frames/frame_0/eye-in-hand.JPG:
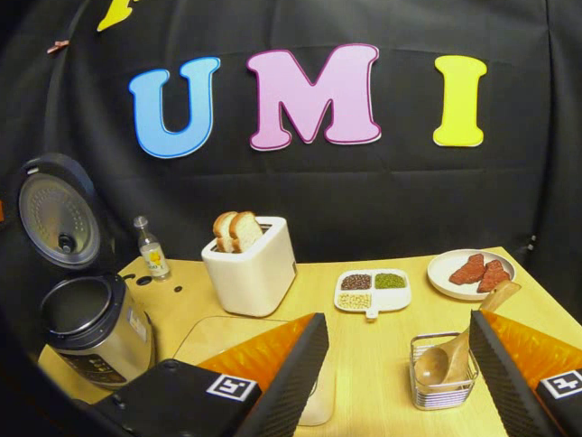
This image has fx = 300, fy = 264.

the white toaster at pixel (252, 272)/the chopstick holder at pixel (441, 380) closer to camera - The chopstick holder.
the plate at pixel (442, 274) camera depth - 57.9 centimeters.
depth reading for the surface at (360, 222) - 80.5 centimeters.
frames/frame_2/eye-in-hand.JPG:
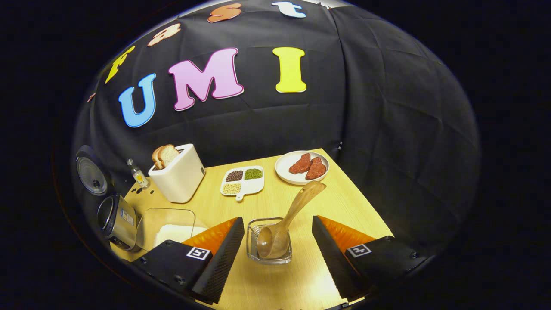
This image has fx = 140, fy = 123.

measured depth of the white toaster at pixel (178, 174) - 37.5 centimeters.
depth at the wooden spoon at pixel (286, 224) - 19.9 centimeters.
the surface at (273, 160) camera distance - 60.1 centimeters.
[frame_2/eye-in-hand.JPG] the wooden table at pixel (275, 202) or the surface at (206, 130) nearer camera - The wooden table at pixel (275, 202).
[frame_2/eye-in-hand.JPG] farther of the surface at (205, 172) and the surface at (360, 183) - The surface at (360, 183).
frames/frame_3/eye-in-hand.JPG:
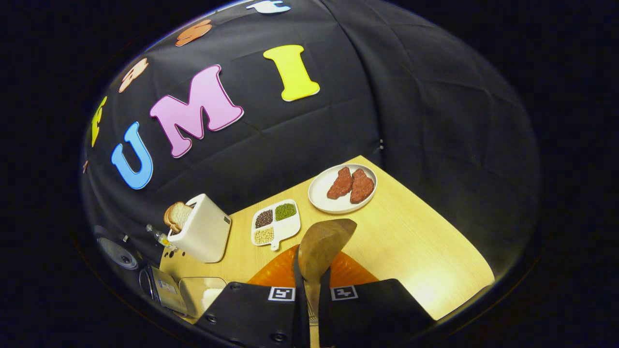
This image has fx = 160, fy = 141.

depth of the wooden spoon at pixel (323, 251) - 9.1 centimeters.
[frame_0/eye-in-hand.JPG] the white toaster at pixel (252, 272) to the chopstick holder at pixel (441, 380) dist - 37.7 centimeters.
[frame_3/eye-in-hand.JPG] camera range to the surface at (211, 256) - 33.7 centimeters.
